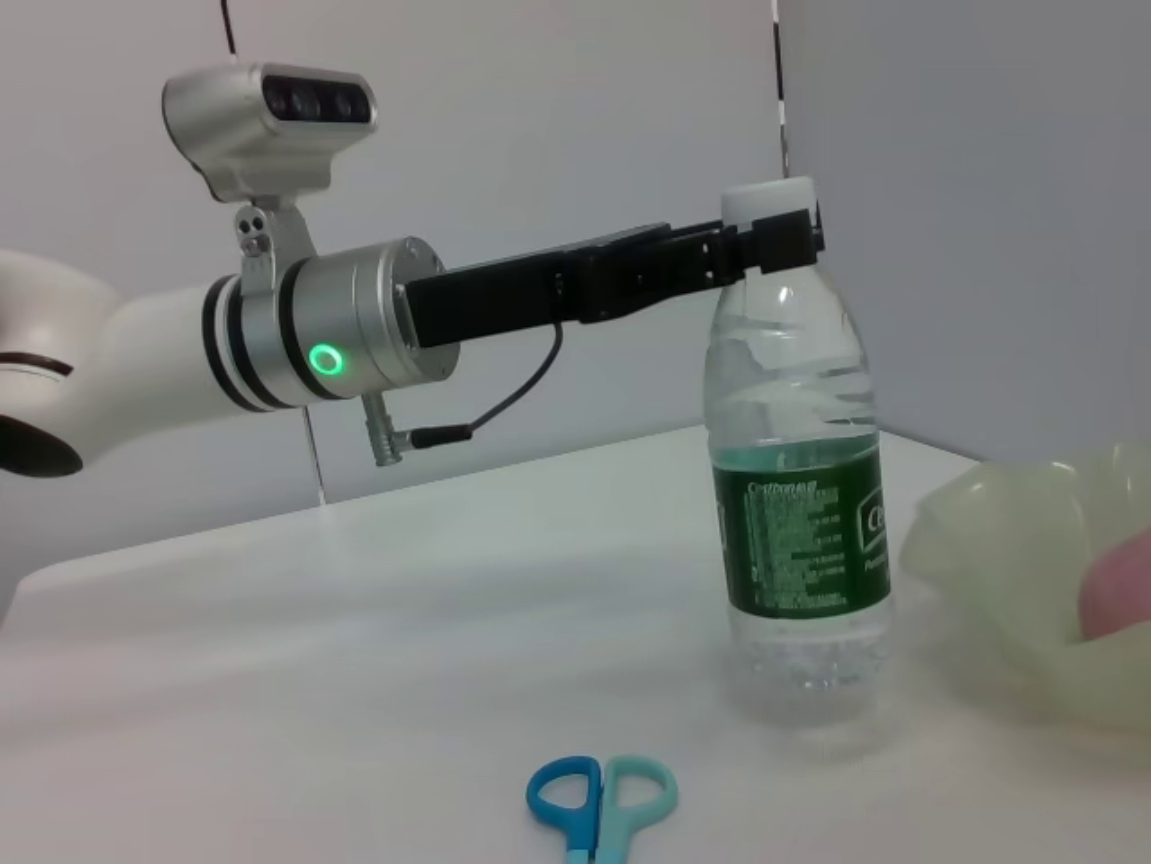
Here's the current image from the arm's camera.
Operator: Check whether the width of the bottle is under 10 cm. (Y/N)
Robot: Y
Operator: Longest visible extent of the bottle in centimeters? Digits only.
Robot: 15.8
